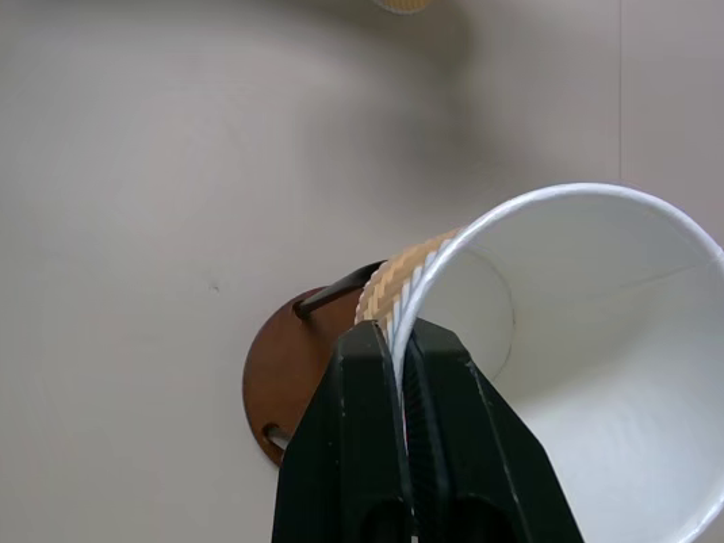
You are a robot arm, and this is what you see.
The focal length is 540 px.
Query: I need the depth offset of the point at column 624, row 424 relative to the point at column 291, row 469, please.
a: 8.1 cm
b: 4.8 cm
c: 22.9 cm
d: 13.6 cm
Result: b
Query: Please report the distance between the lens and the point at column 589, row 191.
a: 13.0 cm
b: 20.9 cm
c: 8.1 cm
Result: c
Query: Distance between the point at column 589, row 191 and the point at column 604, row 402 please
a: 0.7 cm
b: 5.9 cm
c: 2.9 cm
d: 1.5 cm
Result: b
